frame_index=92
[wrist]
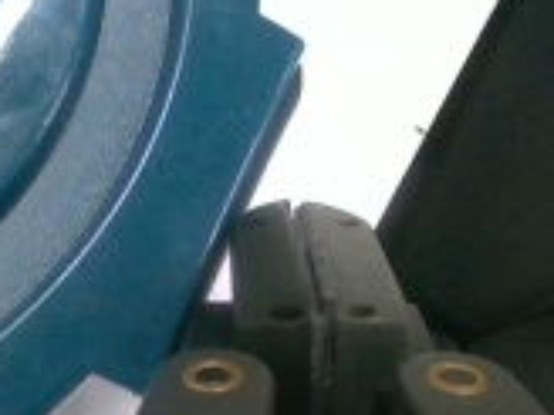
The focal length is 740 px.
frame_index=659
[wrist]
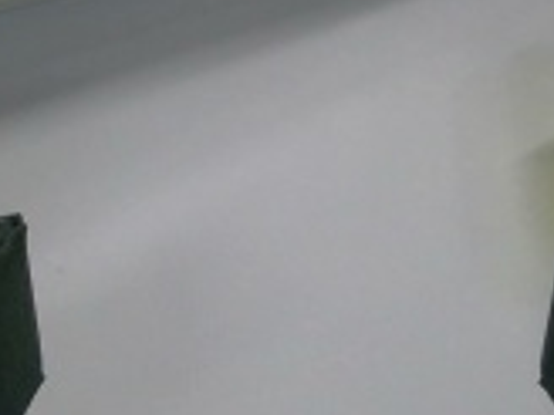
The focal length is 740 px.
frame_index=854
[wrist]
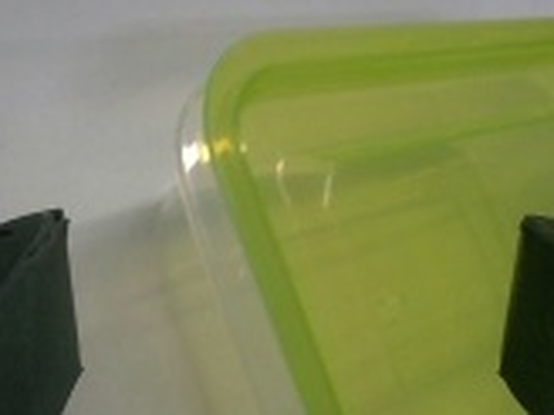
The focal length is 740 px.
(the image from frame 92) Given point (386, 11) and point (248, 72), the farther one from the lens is point (386, 11).
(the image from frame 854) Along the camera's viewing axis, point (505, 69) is 7.7 inches out.
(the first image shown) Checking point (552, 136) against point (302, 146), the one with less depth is point (302, 146).
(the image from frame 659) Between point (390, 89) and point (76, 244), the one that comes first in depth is point (76, 244).
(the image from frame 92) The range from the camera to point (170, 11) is 5.2 inches.
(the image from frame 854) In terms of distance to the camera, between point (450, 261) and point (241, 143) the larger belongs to point (450, 261).
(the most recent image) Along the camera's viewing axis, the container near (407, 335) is 7.8 inches out.
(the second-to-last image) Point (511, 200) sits 11.4 inches from the camera.
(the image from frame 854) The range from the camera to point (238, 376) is 6.5 inches.
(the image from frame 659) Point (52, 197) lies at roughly 8.8 inches from the camera.
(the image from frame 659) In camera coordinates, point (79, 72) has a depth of 10.0 inches.
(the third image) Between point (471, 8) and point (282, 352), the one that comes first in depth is point (282, 352).
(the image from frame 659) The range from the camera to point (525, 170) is 11.9 inches.
